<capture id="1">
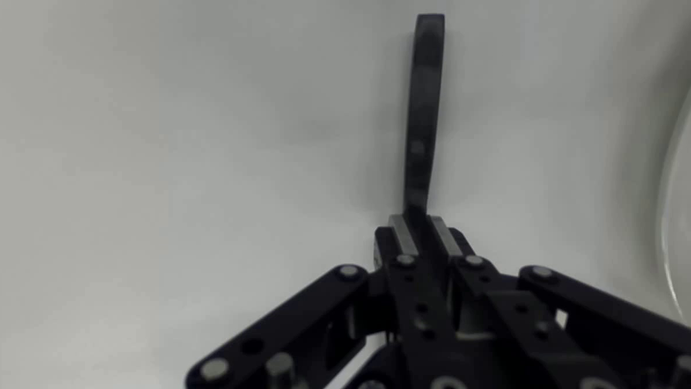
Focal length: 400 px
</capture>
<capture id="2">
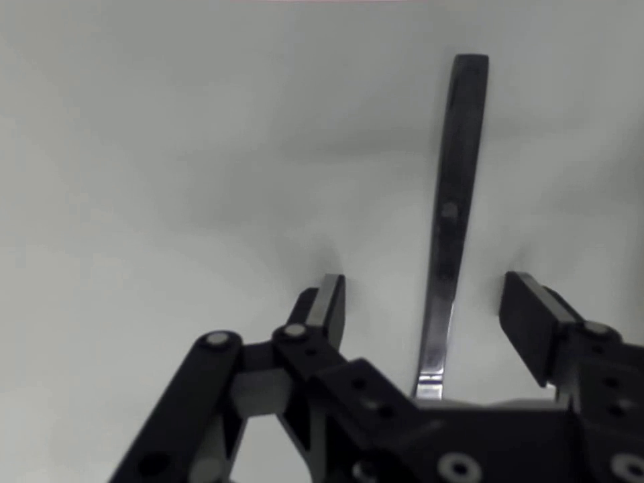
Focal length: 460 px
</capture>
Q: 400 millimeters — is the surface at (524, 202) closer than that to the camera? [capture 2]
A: yes
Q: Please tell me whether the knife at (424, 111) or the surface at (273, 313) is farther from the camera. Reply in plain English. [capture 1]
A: the knife at (424, 111)
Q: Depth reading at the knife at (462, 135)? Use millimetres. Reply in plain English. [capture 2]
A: Close to 141 millimeters.
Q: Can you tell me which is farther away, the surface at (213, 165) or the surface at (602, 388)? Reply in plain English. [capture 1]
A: The surface at (213, 165) is the farther one.
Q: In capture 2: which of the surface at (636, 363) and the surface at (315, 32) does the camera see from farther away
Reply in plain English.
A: Probably the surface at (315, 32).
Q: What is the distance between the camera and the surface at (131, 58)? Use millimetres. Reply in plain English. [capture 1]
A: Its depth is about 147 millimeters.
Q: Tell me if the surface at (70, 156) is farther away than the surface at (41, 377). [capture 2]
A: no
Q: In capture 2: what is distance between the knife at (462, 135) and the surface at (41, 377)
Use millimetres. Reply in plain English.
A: Just about 167 millimeters.
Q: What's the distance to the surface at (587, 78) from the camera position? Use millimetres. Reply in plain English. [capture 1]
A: Looks like 156 millimeters.
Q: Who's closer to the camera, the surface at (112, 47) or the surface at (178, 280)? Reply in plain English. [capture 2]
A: The surface at (112, 47) is nearer.
